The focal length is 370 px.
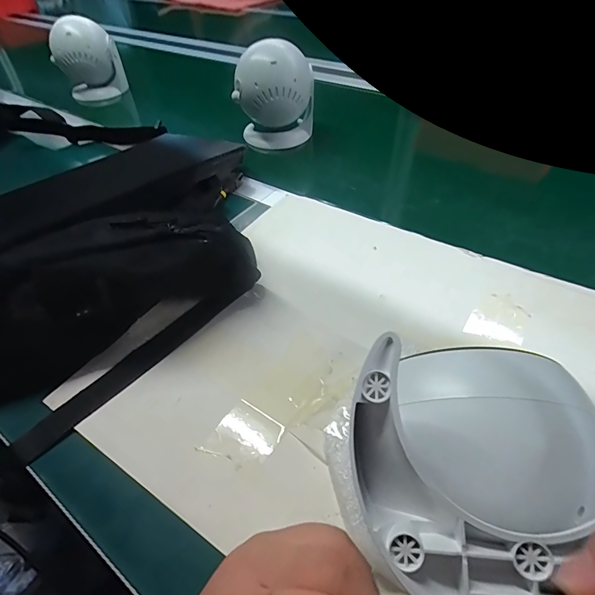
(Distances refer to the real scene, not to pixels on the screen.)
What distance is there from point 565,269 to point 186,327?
1.248 ft

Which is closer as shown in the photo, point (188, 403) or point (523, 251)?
point (188, 403)

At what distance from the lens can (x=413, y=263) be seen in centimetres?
38.7

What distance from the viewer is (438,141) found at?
0.69 metres

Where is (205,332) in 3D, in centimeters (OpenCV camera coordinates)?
(-8.4, 3.1, 33.6)

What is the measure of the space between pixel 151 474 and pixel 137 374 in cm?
8.4

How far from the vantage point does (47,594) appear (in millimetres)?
609

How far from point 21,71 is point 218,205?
1812 millimetres

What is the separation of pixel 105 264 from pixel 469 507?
0.981 ft

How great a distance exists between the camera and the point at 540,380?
159 millimetres

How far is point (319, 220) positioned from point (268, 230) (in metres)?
0.06

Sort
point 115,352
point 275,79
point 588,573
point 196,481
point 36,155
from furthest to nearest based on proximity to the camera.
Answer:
point 36,155
point 275,79
point 115,352
point 196,481
point 588,573

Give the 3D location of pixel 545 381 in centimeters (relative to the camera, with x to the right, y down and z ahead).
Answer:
(10.6, 3.6, 15.8)

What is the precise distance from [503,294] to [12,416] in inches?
17.20

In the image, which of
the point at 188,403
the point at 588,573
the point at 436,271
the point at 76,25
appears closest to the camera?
the point at 588,573

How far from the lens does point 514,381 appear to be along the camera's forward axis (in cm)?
16.2

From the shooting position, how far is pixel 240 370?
30.9 centimetres

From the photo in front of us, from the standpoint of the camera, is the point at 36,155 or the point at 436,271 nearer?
the point at 436,271

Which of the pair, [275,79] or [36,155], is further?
[36,155]

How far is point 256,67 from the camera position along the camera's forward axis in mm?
520

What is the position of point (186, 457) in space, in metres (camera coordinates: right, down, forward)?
(-0.078, 0.113, 0.261)

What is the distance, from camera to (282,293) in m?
0.37

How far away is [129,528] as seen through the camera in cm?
23.4
